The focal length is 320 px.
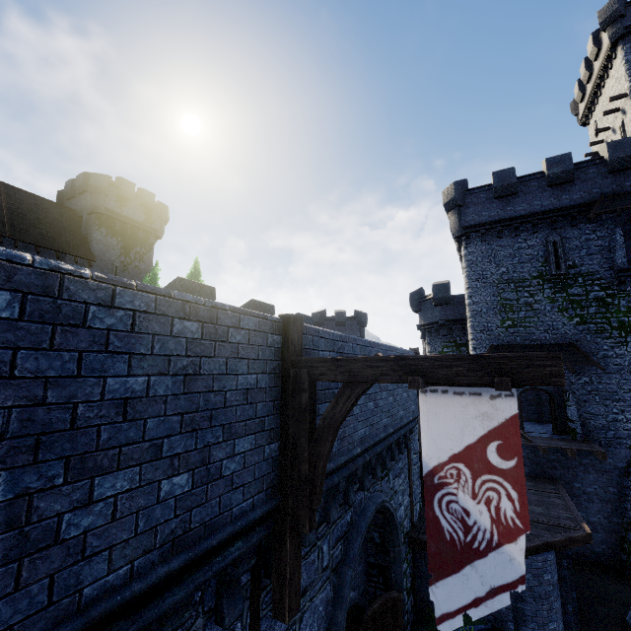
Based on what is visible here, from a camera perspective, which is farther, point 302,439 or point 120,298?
point 302,439

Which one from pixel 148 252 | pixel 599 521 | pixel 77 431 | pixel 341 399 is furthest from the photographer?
pixel 148 252

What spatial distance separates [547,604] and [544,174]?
74.5ft

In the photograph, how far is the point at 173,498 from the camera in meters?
2.95

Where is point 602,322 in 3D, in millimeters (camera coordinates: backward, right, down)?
(-18469, 16824, 433)

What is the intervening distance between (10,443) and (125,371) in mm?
818

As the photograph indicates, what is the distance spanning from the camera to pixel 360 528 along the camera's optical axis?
25.0ft

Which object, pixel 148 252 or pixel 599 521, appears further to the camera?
pixel 148 252

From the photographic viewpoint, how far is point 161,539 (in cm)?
282

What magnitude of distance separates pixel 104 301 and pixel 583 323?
2412cm

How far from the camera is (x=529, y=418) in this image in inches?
952

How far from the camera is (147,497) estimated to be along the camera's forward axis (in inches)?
108

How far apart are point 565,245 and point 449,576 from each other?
22776 mm

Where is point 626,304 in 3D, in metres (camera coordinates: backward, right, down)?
(-18.09, 17.84, -0.65)

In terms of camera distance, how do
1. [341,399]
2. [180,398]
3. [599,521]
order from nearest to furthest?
[180,398]
[341,399]
[599,521]

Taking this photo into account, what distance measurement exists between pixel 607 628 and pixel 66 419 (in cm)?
2059

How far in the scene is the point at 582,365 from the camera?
61.1 feet

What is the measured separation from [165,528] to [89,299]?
84.2 inches

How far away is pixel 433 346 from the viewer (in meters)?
28.5

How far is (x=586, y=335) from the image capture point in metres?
18.7

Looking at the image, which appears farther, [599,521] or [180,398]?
[599,521]

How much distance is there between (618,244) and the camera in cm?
1850

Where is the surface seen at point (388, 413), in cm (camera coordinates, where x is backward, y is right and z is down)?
(-939, 219, 292)
